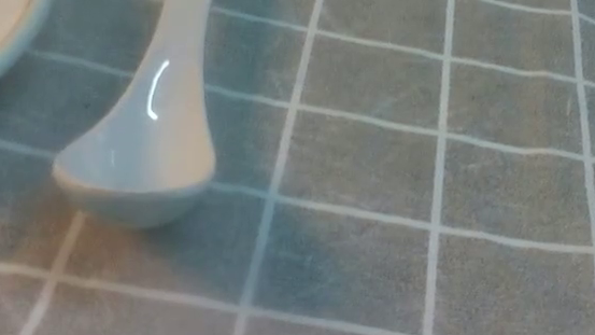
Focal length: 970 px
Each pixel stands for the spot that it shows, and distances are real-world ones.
pixel <284, 49> to pixel <524, 61> dist: 8.6 centimetres.
lens-to-pixel <309, 191> distance: 28.9 centimetres.
farther-by pixel <524, 61> vs pixel <196, 283>: 7.8 centimetres.
